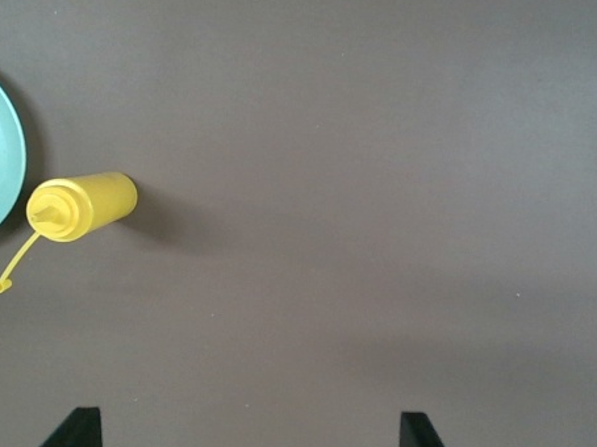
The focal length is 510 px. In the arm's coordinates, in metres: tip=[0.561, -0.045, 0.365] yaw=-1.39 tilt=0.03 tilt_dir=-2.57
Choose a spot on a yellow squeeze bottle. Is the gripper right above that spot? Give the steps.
Yellow squeeze bottle: pixel (67, 208)
Spot straight below the gripper: (270, 246)
Error right in the picture ≈ -0.146 m
Error up in the picture ≈ 0.053 m
Picture right, in the arm's axes = (cos(yaw), sin(yaw)) = (cos(-1.39), sin(-1.39)) = (0.180, -0.984)
Picture up, in the arm's axes = (-sin(yaw), cos(yaw)) = (0.984, 0.180)
Move = error right × picture right + error up × picture up = -0.146 × (0.180, -0.984) + 0.053 × (0.984, 0.180) = (0.026, 0.153) m
New position = tip + move = (0.561, -0.045) + (0.026, 0.153) = (0.587, 0.108) m
Length of the move = √(0.026² + 0.153²) = 0.155 m
Lined up (within 0.02 m)? 0.155 ≥ 0.02, so no
